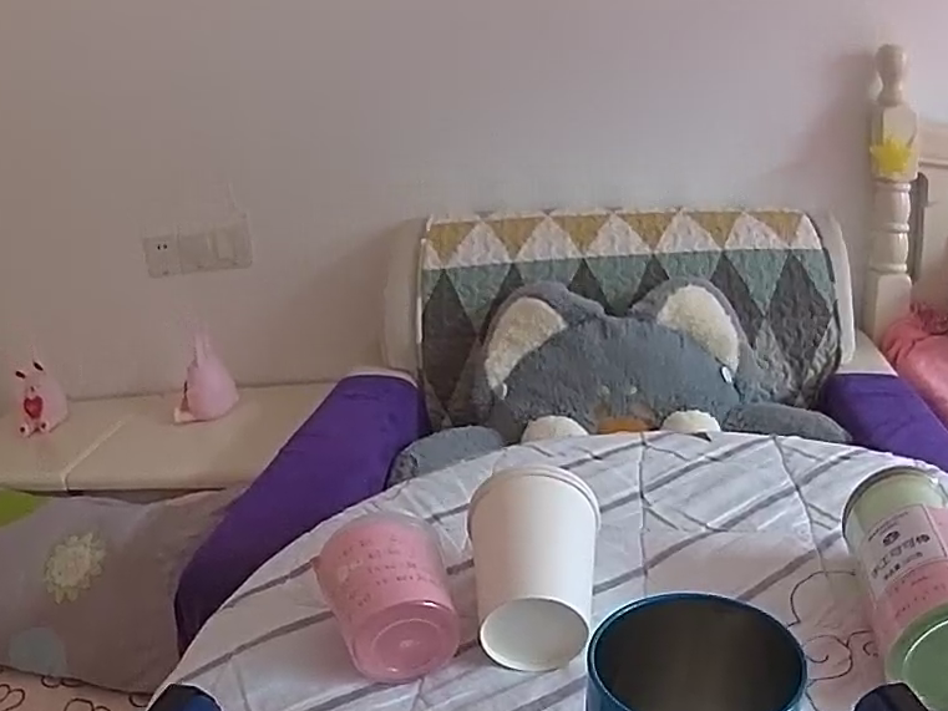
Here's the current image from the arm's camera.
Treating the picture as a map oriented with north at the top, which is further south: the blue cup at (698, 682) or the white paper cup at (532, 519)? The blue cup.
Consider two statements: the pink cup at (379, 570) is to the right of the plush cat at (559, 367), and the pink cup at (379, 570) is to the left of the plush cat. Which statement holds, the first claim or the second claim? The second claim.
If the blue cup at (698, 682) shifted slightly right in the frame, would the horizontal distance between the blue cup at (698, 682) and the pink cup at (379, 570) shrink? No.
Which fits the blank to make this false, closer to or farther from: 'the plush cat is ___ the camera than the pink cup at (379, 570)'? Closer to.
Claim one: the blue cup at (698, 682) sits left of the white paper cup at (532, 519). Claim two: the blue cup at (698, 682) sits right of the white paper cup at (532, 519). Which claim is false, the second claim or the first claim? The first claim.
